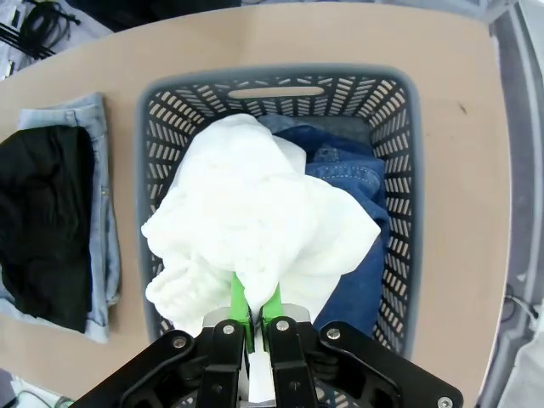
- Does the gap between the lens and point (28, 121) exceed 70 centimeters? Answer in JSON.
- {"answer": false}
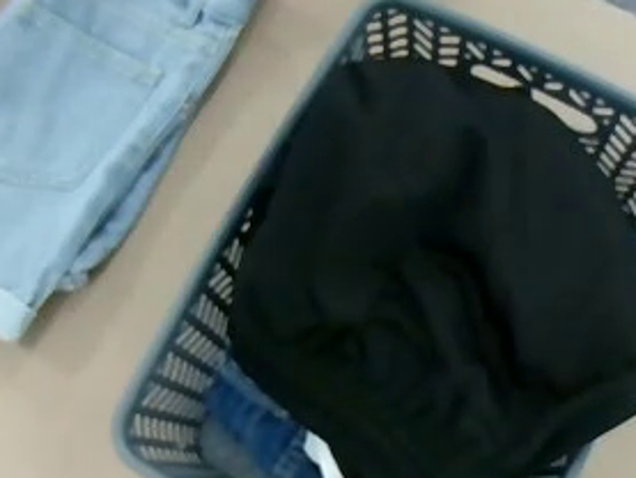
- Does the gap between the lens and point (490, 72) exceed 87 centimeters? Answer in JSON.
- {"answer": false}
